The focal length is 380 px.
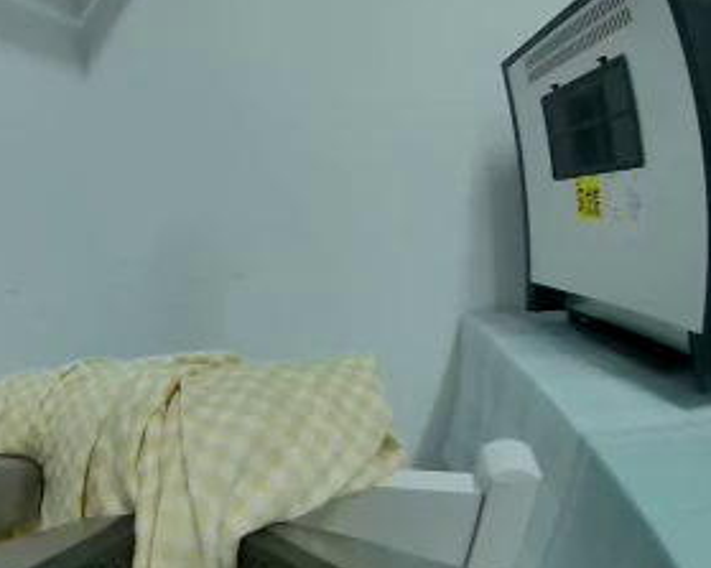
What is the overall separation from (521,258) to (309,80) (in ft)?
2.070

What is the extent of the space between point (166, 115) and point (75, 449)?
105.8 centimetres

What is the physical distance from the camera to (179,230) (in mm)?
958

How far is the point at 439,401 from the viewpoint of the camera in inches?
38.73

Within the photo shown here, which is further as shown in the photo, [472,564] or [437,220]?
[437,220]

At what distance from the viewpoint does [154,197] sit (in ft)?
3.110

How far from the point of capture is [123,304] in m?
0.987

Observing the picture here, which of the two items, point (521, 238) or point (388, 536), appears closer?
point (388, 536)

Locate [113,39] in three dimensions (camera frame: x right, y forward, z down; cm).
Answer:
(-63.3, 89.9, -76.2)

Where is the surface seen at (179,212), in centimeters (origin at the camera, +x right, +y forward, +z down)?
(-45.1, 95.1, -20.2)

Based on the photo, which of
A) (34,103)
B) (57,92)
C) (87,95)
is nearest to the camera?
(34,103)

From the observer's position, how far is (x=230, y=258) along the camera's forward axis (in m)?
0.962

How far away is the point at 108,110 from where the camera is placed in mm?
924

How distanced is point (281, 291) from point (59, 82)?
0.872 meters

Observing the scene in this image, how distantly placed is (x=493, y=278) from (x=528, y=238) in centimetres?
18.2

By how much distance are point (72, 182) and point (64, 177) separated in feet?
0.103

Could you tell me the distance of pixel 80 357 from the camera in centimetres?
79.7

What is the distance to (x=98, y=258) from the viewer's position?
0.913 m

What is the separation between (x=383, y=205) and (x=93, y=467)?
89.3cm

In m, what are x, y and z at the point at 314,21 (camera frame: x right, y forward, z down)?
(-0.053, 0.884, -0.637)

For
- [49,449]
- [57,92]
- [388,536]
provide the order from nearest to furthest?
1. [49,449]
2. [388,536]
3. [57,92]

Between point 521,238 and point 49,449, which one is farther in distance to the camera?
point 521,238

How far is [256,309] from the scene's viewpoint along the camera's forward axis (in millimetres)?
976
